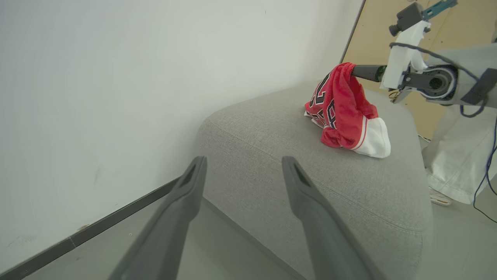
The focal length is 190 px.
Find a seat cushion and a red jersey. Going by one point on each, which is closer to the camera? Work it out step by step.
Seat cushion: at (269, 130), depth: about 43.0 cm
Red jersey: at (341, 109), depth: about 34.9 cm
Compare the depths: 34.9 < 43.0
Closer: red jersey
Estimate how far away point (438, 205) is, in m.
0.892
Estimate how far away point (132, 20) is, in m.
0.355
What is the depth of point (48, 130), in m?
0.326
